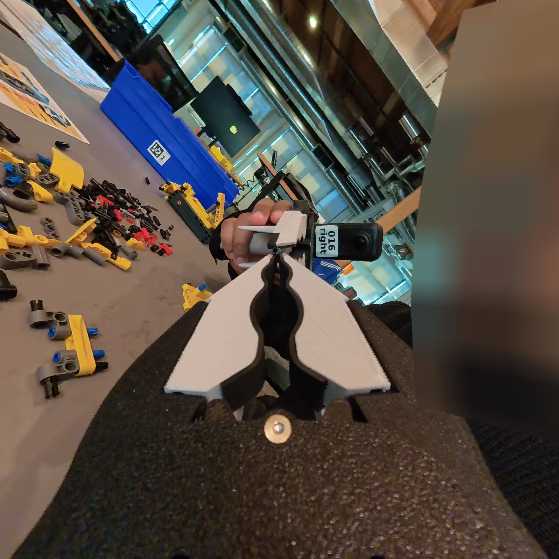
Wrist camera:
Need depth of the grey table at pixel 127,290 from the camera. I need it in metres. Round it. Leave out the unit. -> 0.21
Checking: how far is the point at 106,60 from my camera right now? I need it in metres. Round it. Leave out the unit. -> 1.64
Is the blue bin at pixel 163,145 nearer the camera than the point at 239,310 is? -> No
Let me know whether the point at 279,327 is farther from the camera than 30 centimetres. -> Yes
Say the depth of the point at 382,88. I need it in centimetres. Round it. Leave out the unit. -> 343
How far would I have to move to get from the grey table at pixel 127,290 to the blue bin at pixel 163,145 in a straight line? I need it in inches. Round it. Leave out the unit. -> 17
